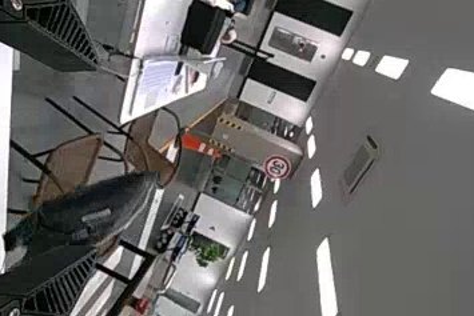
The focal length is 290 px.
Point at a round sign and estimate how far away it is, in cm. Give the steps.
Pixel: (278, 163)
Edges: (265, 166), (290, 166)
Apparent size = 290 - 265 = 25 px
Real size ~ 45.0 cm
Distance = focal length * real size / apparent size = 290 * 45.0 / 25 = 522.0 cm
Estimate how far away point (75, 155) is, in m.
1.457
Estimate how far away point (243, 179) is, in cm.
1115.8
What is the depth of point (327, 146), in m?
5.859
